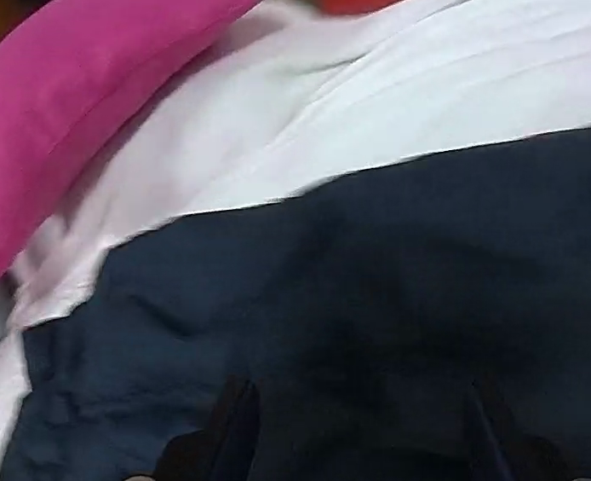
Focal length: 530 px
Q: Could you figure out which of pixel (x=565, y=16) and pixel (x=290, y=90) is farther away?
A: pixel (x=290, y=90)
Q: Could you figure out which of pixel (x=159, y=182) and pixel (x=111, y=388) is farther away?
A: pixel (x=159, y=182)
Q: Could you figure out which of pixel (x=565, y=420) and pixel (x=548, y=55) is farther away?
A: pixel (x=548, y=55)
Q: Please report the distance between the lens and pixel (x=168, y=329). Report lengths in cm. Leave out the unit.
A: 23.7
